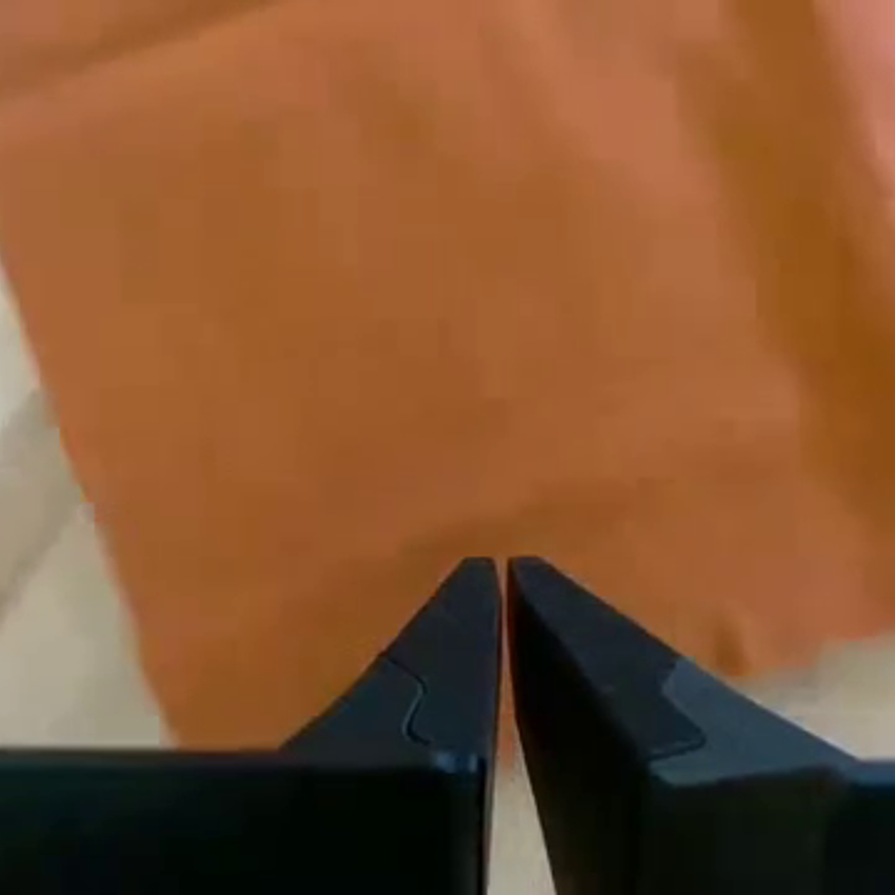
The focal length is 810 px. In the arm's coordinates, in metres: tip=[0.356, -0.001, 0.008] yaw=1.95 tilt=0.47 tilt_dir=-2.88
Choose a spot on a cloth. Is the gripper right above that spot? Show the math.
Cloth: pixel (632, 287)
Spot straight below the gripper: (472, 595)
Offset right in the picture ≈ 0.023 m
Offset up in the picture ≈ 0.045 m
Picture right, in the arm's axes = (cos(yaw), sin(yaw)) = (cos(1.95), sin(1.95)) = (-0.370, 0.929)
Picture up, in the arm's axes = (-sin(yaw), cos(yaw)) = (-0.929, -0.370)
Move = offset right * picture right + offset up * picture up = 0.023 * (-0.370, 0.929) + 0.045 * (-0.929, -0.370) = (-0.050, 0.005) m
New position = tip + move = (0.356, -0.001) + (-0.050, 0.005) = (0.306, 0.004) m
Length of the move = sqrt((-0.050)^2 + 0.005^2) = 0.050 m
Lined up (within 0.02 m)? 0.050 >= 0.02, so no
